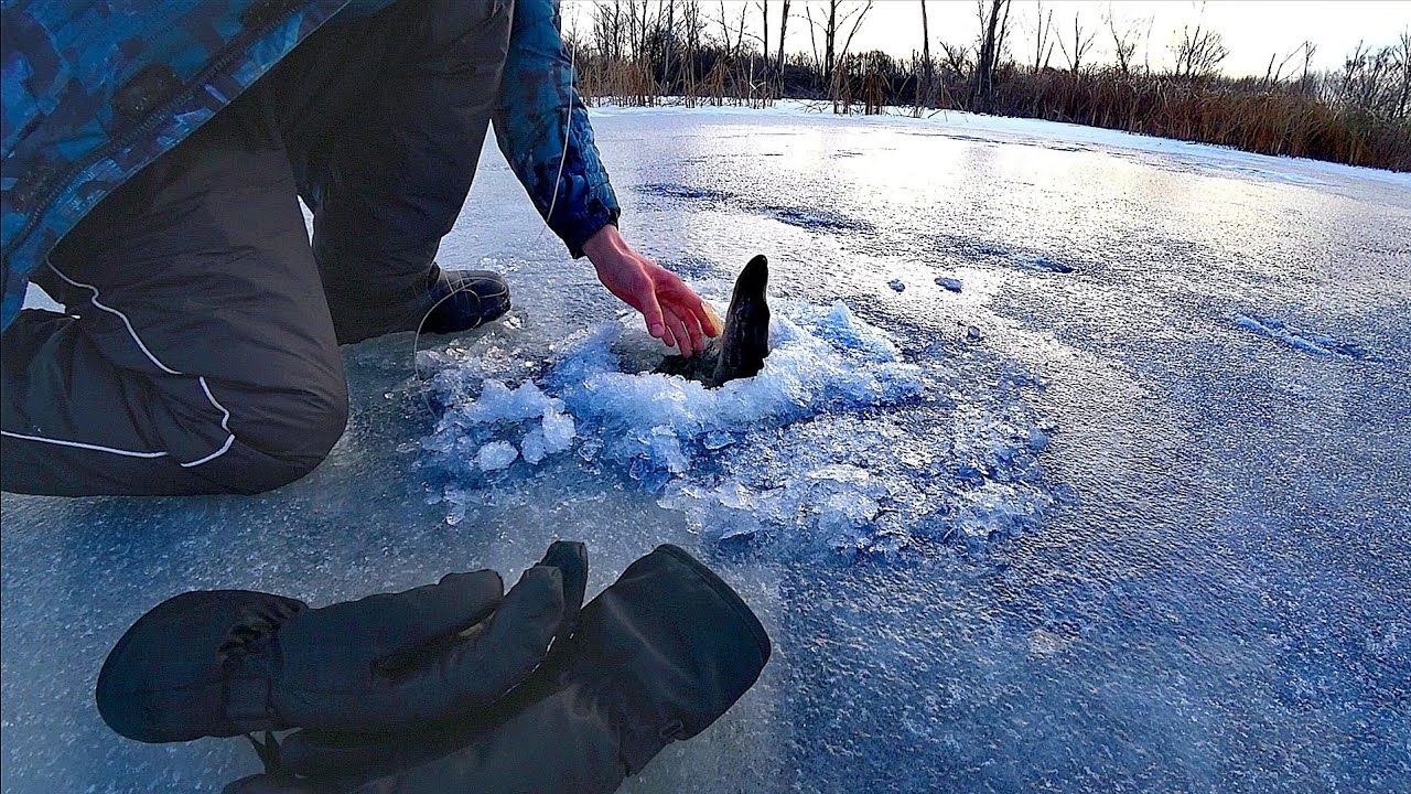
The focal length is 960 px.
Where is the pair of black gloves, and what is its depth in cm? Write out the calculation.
Location: (448, 677)
Edge pixels: (97, 694), (764, 660)
Size in the image = √((764 - 97)² + (694 - 660)²) = 668 px
Actual size ≈ 36.1 cm
Depth = focal length × actual size / size in the image = 960 × 36.1 / 668 = 51.9 cm
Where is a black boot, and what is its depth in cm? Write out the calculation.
Location: (419, 307)
Edge pixels: (333, 317), (508, 294)
Size in the image = √((508 - 333)² + (317 - 294)²) = 177 px
Actual size ≈ 18.9 cm
Depth = focal length × actual size / size in the image = 960 × 18.9 / 177 = 102.5 cm
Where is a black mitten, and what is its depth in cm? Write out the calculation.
Location: (335, 657)
Edge pixels: (97, 691), (572, 619)
Size in the image = √((572 - 97)² + (691 - 619)²) = 480 px
Actual size ≈ 26.1 cm
Depth = focal length × actual size / size in the image = 960 × 26.1 / 480 = 52.2 cm
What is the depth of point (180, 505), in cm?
71.3
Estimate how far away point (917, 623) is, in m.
0.63
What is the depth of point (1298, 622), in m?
0.65
